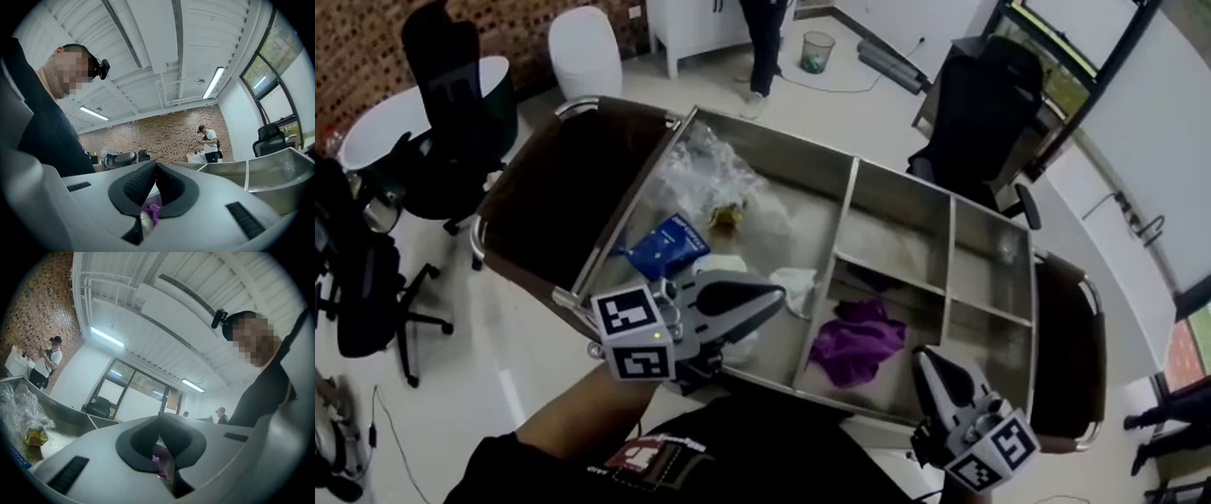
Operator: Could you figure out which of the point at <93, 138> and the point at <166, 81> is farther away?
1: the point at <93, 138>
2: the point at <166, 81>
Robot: 1
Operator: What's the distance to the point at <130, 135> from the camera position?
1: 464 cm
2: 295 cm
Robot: 2
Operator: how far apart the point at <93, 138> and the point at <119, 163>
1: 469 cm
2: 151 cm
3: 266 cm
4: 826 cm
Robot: 1
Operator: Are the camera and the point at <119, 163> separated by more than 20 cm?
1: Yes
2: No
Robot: 1
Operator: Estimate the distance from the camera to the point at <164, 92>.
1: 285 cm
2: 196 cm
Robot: 2
